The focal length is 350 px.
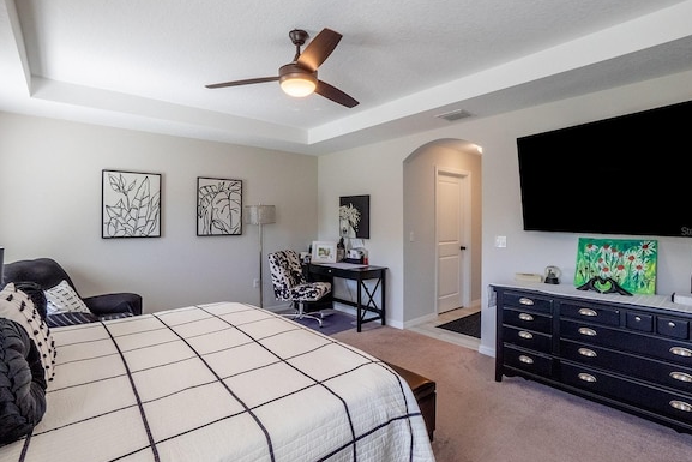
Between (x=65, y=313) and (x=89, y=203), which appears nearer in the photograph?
(x=65, y=313)

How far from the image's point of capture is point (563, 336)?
2653 mm

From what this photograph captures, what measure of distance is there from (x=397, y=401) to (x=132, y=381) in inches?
42.3

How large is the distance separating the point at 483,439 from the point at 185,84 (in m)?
3.63

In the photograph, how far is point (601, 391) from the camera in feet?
8.08

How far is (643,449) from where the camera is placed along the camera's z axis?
6.90ft

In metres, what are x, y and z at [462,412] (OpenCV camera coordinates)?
(0.83, 1.29, 2.51)

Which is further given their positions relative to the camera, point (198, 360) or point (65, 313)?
point (65, 313)

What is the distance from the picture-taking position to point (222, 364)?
1.57m

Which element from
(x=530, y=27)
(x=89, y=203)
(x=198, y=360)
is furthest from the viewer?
(x=89, y=203)

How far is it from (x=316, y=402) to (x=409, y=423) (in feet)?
1.44

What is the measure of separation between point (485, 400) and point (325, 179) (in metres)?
3.78

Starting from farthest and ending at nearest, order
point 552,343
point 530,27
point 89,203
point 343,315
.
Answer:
point 343,315
point 89,203
point 552,343
point 530,27

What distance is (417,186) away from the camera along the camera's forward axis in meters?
4.61

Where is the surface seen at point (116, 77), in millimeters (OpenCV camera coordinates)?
(-1965, -1317, 2994)

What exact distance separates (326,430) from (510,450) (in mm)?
1513

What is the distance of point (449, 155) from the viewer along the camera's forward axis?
5029mm

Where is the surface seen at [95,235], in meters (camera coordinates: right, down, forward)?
(-2.69, 0.05, 3.75)

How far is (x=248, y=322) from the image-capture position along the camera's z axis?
2.21 m

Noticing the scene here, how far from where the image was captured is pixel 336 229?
210 inches

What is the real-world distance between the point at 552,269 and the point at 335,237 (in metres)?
3.02

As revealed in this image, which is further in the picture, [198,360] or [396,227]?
[396,227]

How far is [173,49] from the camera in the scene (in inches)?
99.5
